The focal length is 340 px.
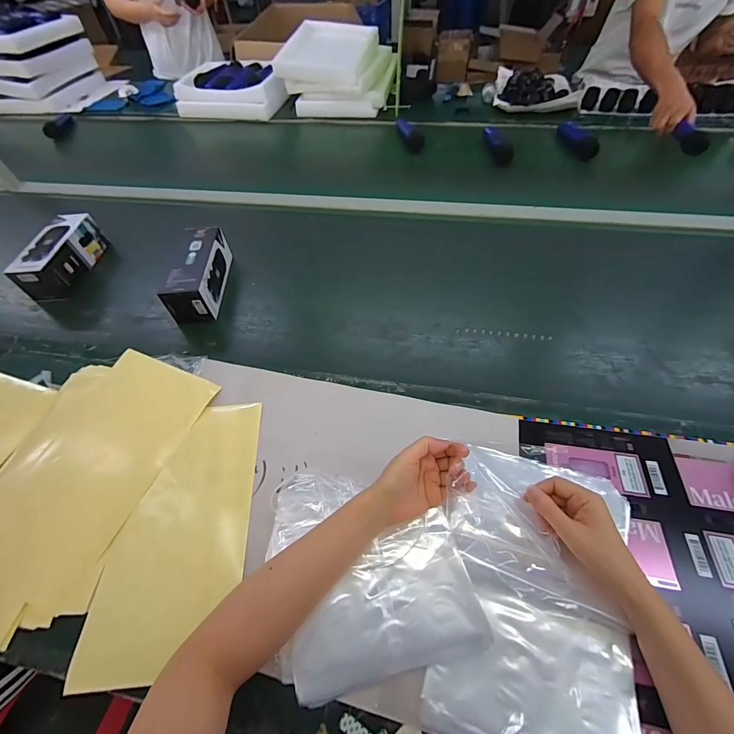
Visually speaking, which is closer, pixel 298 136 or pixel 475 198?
pixel 475 198

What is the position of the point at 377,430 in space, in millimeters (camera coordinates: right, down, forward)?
(16, 95, 511)

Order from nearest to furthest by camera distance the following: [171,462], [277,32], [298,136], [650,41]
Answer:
[171,462]
[650,41]
[298,136]
[277,32]

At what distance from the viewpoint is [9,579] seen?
20.20 inches

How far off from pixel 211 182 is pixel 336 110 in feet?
1.87

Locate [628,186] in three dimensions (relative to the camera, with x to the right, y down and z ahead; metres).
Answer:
(0.895, -0.617, 1.164)

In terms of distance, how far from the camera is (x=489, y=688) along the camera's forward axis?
32.3cm

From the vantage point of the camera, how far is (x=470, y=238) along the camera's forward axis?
0.85 meters

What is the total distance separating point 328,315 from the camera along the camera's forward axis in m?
0.99

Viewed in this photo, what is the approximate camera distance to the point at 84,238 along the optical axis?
752mm

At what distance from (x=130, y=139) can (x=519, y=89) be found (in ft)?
4.83

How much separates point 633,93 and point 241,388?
150.5 cm

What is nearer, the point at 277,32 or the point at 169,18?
the point at 169,18

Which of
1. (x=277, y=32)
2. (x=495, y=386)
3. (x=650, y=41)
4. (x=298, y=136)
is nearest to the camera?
(x=495, y=386)

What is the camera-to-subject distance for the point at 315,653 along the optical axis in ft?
1.09

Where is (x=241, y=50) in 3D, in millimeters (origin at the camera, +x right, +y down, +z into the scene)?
(-529, -1330, 1429)

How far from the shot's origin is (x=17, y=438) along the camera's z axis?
20.54 inches

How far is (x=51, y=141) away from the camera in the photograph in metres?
1.33

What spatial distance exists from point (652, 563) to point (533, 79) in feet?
4.81

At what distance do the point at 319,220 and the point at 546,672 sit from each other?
90.1cm

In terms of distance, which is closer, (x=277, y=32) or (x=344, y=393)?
(x=344, y=393)

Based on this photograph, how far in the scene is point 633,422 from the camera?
1.532ft

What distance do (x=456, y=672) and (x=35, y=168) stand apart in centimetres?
186.0
